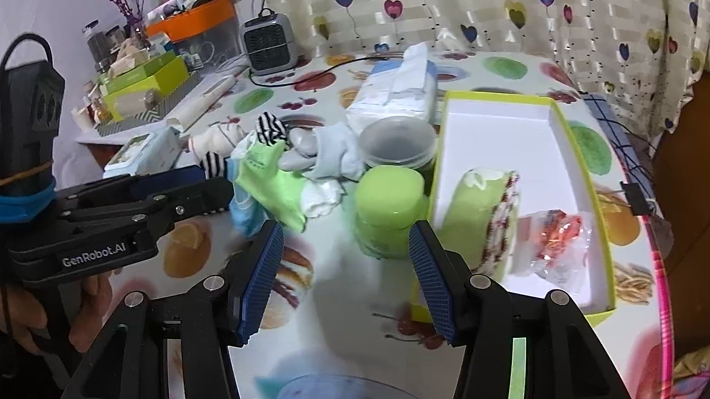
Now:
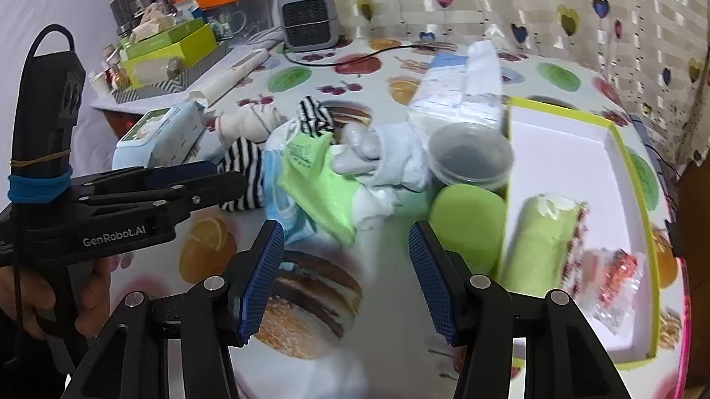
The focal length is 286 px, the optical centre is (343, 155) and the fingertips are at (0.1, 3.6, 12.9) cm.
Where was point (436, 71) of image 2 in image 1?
[374, 77]
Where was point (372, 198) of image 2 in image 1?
[318, 189]
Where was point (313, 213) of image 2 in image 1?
[270, 207]
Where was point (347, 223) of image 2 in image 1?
[299, 213]
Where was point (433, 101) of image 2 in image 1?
[366, 102]
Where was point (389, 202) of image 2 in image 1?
[333, 191]
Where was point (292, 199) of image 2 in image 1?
[247, 194]
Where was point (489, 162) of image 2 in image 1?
[412, 146]
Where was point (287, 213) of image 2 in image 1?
[243, 205]
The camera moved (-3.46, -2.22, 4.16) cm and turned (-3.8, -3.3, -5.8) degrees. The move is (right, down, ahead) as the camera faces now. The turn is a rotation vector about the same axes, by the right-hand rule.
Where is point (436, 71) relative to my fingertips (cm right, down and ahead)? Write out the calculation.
Same point in image 1: (374, 77)
Lens distortion: too large to triangulate
Estimated depth: about 29.7 cm
Right of the camera: about 10.4 cm
Down from the camera: about -9.3 cm
Offset = (right, down, depth) - fingertips = (10.4, -9.3, 29.7) - (0.1, 3.6, 12.9) = (10.3, -12.9, 16.8) cm
Between the fingers? no
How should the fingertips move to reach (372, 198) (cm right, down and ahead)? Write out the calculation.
Same point in image 1: (318, 189)
Lens distortion: small
With the camera's turn undone = (318, 189) rotated by (3.8, 3.3, 5.8) degrees = (332, 168)
Shift in x = 332 - 372 = -40 px
Pixels from centre = 332 - 343 = -11 px
Depth = (focal length * move right - pixels from centre * move ahead) / shift = (286 * (-3.46) - (-11) * 4.16) / (-40) = (-989.56 - (-45.76)) / (-40) = -943.8 / (-40) = 23.6 cm
Right of the camera = (x - centre x) * depth / focal length = (372 - 343) * 23.6 / 286 = 2.4 cm
Down from the camera = (y - centre y) * depth / focal length = (198 - 155) * 23.6 / 286 = 3.5 cm
Offset = (right, down, depth) - fingertips = (2.4, 3.5, 23.6) - (0.1, 3.6, 12.9) = (2.3, -0.1, 10.7) cm
Between the fingers? no
